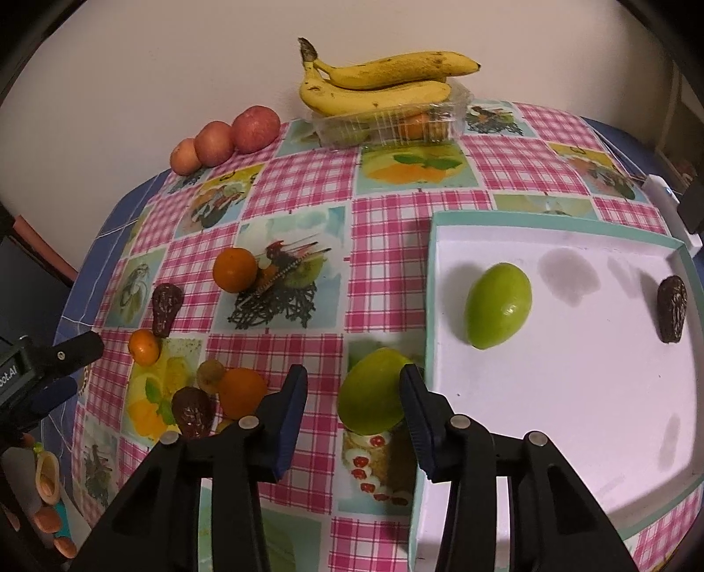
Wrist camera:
<question>which one closer to camera, the green fruit near (374, 392) or the tray near (550, 220)? Answer in a sentence.</question>
<answer>In this photo, of the green fruit near (374, 392) and the tray near (550, 220), the one closer to the camera is the green fruit.</answer>
<question>which one closer to camera, the spot at (499, 100) or the spot at (324, 421)? Answer in a sentence.</question>
<answer>In this photo, of the spot at (499, 100) and the spot at (324, 421), the one closer to the camera is the spot at (324, 421).</answer>
<question>which one closer to camera, the spot at (382, 500) or the spot at (488, 459)? Answer in a sentence.</question>
<answer>In this photo, of the spot at (382, 500) and the spot at (488, 459), the one closer to the camera is the spot at (488, 459).</answer>
<question>which one closer to camera, the spot at (436, 179) or the spot at (236, 394)? Answer in a sentence.</question>
<answer>In this photo, of the spot at (436, 179) and the spot at (236, 394), the one closer to the camera is the spot at (236, 394).</answer>
<question>Judging from the image, how far is the green fruit near (374, 392) from the spot at (499, 100)? Answer in a sentence.</question>
<answer>The actual distance between the green fruit near (374, 392) and the spot at (499, 100) is close to 0.454 m.</answer>
<question>What's the z-distance of the spot at (338, 207) from the camera? Answer in a sentence.</question>
<answer>From the lens, the spot at (338, 207) is about 0.234 m away.</answer>
